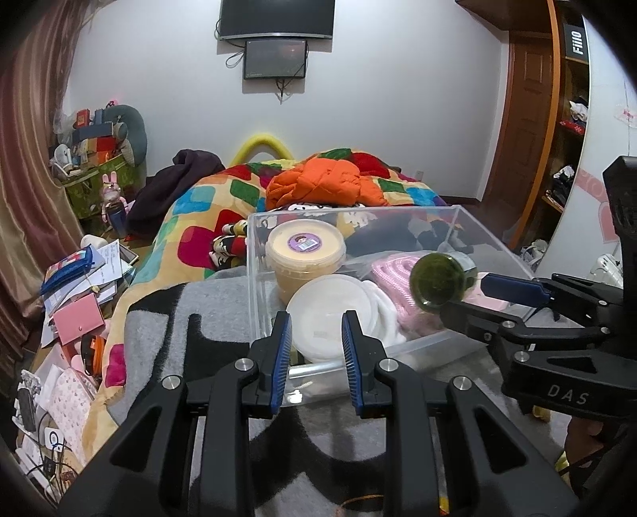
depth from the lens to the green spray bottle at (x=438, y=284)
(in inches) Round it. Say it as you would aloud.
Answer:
six inches
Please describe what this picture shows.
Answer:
The picture shows a cluttered bedroom seen from a gripper's camera, with black gripper jaws in front of a clear plastic bin of assorted items on a bed with colourful bedding.
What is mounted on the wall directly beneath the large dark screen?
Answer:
A smaller dark rectangular device is mounted beneath the large screen.
